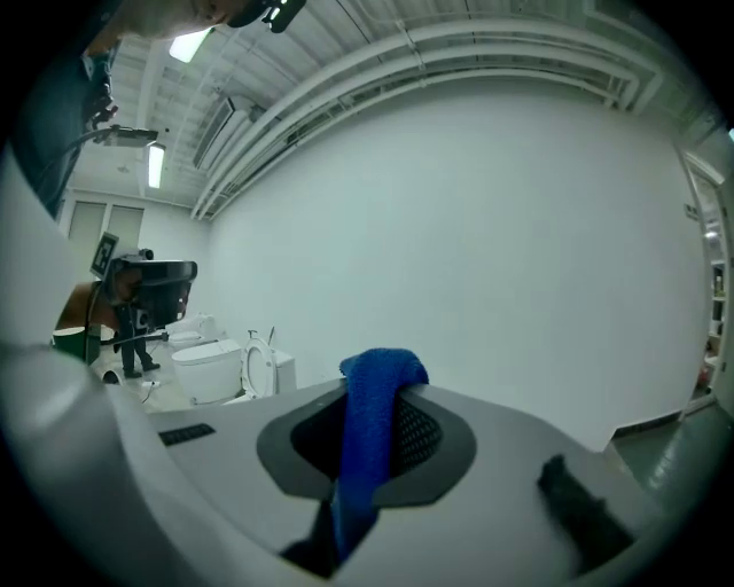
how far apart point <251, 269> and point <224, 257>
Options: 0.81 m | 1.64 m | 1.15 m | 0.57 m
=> 1.15 m
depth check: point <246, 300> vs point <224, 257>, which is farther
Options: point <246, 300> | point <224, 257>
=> point <224, 257>
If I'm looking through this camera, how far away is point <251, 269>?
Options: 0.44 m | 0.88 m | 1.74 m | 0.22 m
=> 1.74 m
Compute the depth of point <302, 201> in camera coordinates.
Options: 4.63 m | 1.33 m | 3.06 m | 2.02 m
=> 1.33 m
